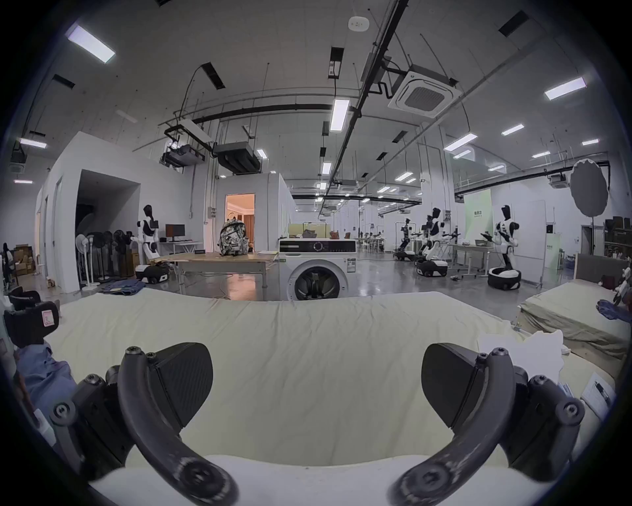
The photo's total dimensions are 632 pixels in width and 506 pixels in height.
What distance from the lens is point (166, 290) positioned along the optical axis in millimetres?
2513

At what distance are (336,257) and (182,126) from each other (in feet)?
15.90

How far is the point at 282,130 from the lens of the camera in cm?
625.3

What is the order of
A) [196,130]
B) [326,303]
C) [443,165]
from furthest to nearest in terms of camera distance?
[443,165] → [196,130] → [326,303]

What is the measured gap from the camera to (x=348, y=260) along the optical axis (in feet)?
4.55

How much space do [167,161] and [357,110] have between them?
5706 millimetres

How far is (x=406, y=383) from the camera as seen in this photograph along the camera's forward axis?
30.1 cm

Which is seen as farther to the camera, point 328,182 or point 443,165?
point 328,182

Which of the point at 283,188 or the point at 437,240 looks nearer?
the point at 437,240

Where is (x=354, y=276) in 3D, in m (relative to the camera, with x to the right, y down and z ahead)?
(0.292, 0.181, 1.405)

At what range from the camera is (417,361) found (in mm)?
367

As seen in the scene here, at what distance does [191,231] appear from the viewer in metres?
5.27

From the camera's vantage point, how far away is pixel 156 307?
610mm

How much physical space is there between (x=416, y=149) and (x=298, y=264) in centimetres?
758.6

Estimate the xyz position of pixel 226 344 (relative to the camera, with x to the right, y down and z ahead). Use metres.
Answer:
(-0.256, 0.262, 0.456)

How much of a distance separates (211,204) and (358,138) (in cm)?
644.5

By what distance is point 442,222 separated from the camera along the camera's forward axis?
11.731 feet

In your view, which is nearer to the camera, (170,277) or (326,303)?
(326,303)

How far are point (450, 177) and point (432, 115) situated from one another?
3.84 metres

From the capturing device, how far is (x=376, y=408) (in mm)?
252

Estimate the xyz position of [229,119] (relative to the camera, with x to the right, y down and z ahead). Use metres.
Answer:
(-2.998, -4.673, 4.995)

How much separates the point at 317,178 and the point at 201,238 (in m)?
5.42

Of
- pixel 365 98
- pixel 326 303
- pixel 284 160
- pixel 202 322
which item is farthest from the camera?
pixel 284 160
